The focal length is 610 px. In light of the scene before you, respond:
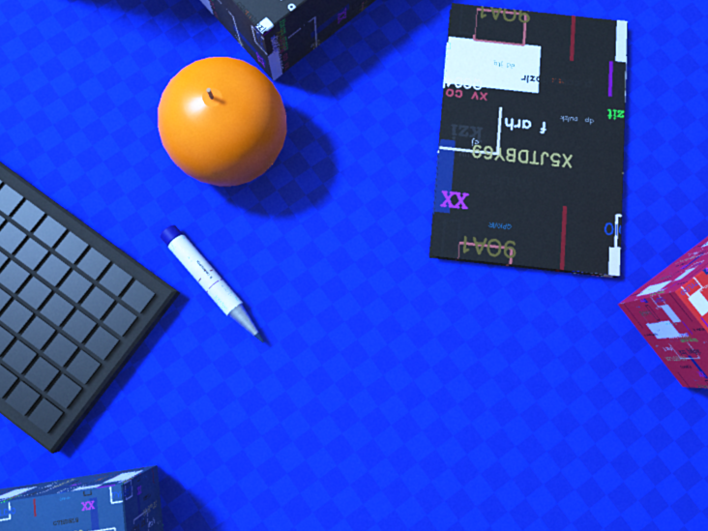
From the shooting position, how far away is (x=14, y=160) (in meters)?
0.434

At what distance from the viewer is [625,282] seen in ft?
1.420

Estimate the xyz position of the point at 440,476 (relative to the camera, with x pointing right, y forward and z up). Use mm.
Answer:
(58, 407, -140)

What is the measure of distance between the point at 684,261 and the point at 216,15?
1.231 feet

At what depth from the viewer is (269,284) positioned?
42.5 centimetres

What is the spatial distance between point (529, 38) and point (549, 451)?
296 mm

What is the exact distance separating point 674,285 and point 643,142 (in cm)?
13.2

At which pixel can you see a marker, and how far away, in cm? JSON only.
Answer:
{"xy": [208, 278], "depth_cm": 41.1}

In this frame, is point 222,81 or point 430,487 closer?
point 222,81

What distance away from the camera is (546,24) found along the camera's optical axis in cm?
45.4

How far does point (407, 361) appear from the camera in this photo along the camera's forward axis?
0.419 metres

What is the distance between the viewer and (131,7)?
0.457 metres

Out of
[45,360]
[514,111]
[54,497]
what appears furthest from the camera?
[514,111]

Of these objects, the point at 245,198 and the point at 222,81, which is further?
the point at 245,198

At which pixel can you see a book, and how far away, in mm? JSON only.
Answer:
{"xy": [531, 141], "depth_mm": 438}

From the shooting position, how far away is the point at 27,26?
45.2 centimetres

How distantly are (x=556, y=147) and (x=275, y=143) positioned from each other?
20.2 cm

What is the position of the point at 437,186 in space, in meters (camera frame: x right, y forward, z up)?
(0.059, 0.431, 0.056)

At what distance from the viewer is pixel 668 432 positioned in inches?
16.39
